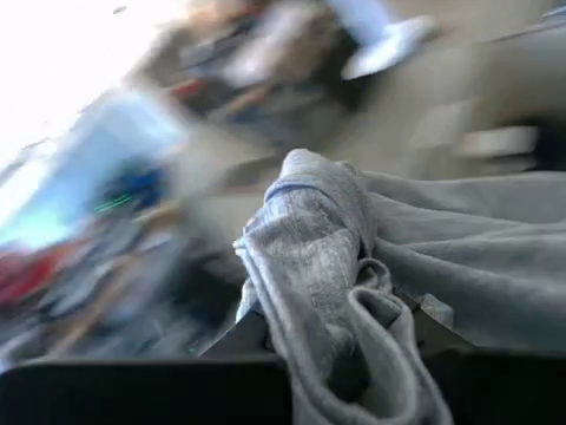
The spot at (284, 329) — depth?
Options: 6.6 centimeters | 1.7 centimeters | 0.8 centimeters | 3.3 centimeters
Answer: 6.6 centimeters
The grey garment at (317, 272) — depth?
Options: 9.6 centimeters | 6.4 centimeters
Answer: 9.6 centimeters
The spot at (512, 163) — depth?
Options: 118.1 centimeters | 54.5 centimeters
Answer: 54.5 centimeters
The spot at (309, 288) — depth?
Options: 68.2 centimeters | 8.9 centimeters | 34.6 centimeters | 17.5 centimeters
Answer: 8.9 centimeters
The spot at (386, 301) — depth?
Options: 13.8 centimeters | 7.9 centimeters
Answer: 7.9 centimeters
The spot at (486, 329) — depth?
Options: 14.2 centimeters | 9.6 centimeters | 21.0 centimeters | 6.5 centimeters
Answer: 14.2 centimeters
